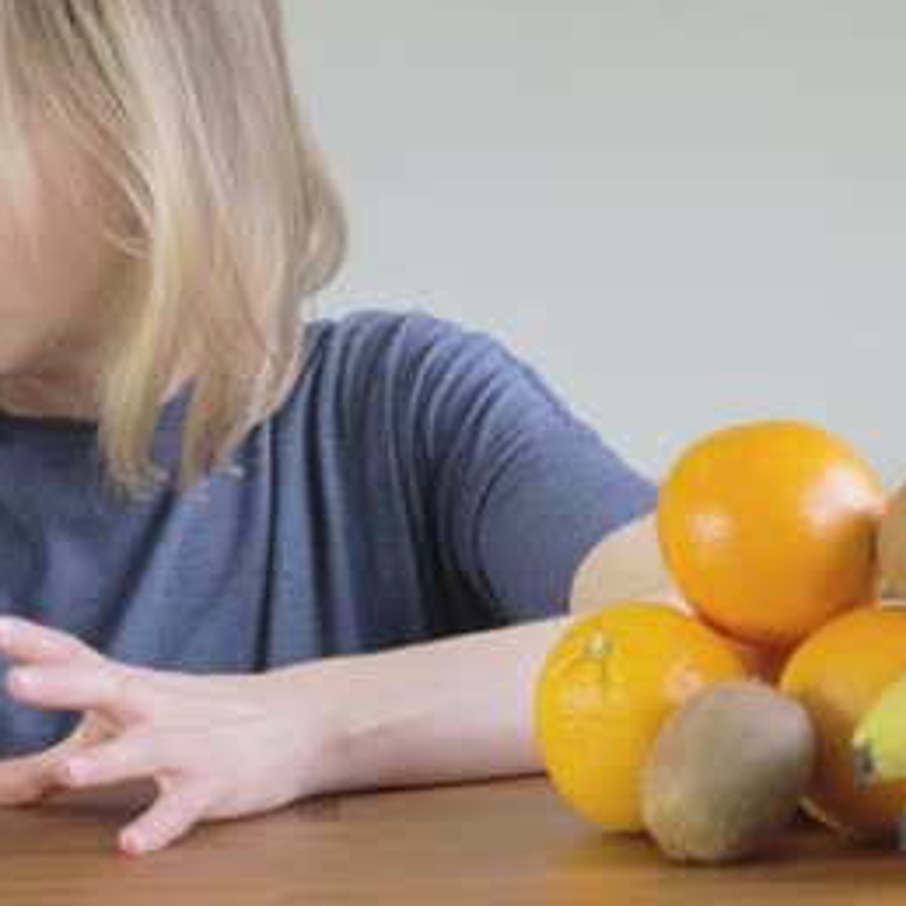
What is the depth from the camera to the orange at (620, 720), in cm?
82.0
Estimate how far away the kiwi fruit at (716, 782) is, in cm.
76.5
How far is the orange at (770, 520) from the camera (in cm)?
82.7
